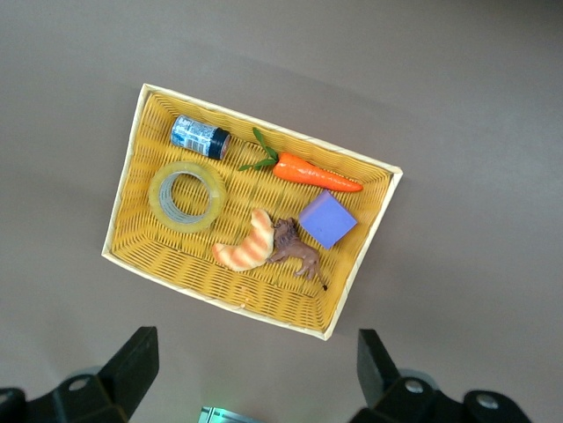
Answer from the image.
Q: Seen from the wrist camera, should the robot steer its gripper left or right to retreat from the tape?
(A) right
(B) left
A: (A) right
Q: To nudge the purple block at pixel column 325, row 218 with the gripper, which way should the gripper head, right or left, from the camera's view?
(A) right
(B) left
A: (A) right
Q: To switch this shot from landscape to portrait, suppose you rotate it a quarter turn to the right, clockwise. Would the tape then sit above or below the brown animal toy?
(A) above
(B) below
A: (A) above
